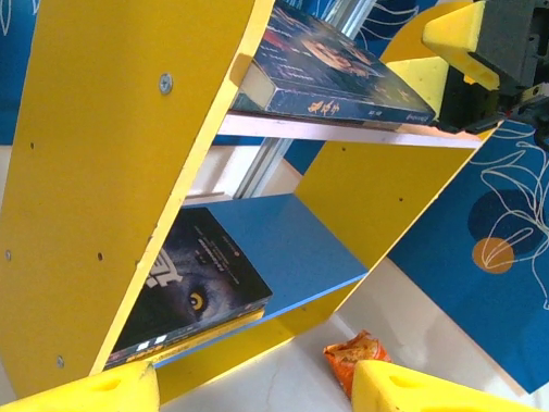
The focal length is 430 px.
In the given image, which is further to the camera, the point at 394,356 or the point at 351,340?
the point at 394,356

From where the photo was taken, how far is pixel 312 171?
0.771 meters

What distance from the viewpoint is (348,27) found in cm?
80.3

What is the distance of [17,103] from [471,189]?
685mm

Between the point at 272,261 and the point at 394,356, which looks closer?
the point at 272,261

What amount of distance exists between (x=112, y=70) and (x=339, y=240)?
1.812ft

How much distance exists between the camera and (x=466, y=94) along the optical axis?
384 mm

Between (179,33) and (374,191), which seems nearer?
(179,33)

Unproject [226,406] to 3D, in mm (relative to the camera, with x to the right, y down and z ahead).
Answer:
(-63, 264, 550)

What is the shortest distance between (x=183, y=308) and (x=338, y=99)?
252mm

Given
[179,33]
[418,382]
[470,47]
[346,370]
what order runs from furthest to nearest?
[346,370] → [470,47] → [179,33] → [418,382]

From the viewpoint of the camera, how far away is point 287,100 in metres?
0.210

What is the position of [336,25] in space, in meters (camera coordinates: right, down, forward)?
(0.113, -0.332, 0.806)

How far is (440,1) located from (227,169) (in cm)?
49.1

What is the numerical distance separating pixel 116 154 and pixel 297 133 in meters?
0.113

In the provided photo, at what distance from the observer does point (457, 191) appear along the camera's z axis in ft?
2.433

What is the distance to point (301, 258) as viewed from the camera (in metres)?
0.643

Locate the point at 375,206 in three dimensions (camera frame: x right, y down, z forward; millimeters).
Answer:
(162, 1, 700)

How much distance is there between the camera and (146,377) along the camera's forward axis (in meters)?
0.082

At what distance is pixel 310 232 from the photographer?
28.26 inches

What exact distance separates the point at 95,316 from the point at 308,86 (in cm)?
21.8

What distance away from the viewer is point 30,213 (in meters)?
0.354

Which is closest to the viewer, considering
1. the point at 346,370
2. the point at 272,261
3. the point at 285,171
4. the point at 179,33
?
the point at 179,33
